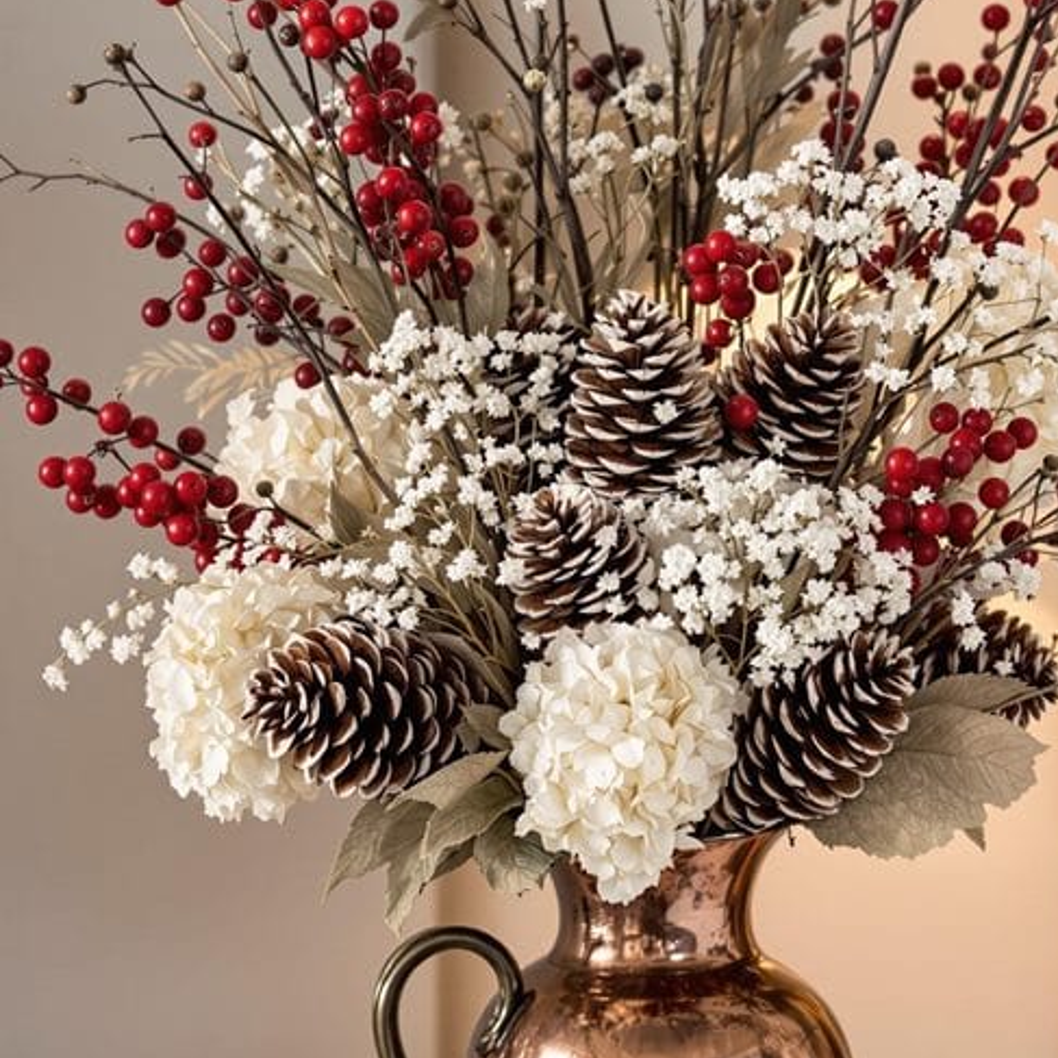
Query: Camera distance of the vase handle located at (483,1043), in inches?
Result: The depth is 64.5 in.
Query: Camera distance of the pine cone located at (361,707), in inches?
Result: The depth is 60.4 in.
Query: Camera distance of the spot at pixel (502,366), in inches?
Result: The depth is 60.7 in.
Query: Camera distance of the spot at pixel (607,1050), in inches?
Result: The depth is 62.5 in.
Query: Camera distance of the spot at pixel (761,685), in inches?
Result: The depth is 60.5 in.
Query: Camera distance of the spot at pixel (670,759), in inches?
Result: The depth is 59.4 in.
